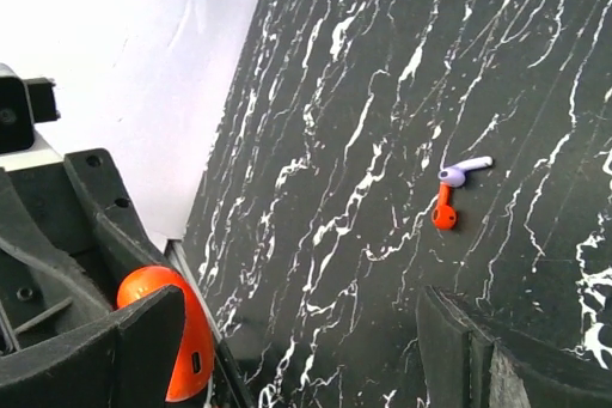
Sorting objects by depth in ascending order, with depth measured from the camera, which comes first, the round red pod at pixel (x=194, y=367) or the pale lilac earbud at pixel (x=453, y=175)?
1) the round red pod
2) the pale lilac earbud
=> 1
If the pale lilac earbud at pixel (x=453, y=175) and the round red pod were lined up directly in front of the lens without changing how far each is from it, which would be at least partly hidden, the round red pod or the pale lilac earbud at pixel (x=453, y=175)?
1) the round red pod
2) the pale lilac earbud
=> 2
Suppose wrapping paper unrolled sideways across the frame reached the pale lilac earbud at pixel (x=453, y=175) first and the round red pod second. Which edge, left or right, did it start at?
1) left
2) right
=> 2
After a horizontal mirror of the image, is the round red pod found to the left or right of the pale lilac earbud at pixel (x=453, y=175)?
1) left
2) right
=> 2
